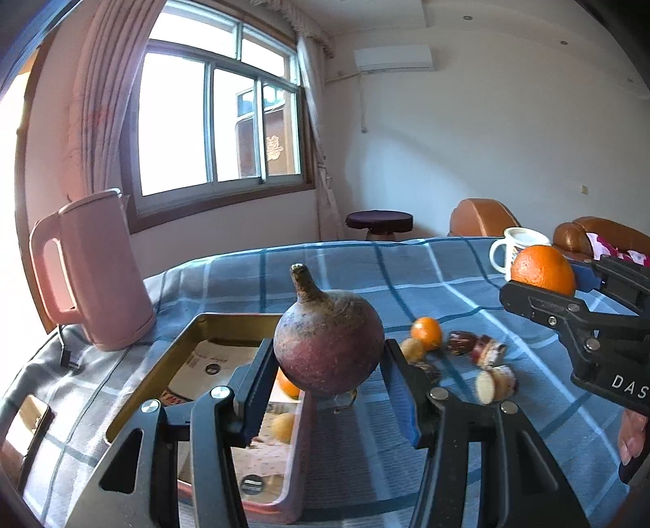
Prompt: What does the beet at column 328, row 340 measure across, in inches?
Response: 1.8 inches.

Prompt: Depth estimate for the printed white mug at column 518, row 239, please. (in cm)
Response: 37.2 centimeters.

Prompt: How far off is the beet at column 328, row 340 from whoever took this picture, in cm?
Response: 9.1 centimeters.

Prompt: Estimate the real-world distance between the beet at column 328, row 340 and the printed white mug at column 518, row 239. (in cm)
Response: 47.2 centimeters.

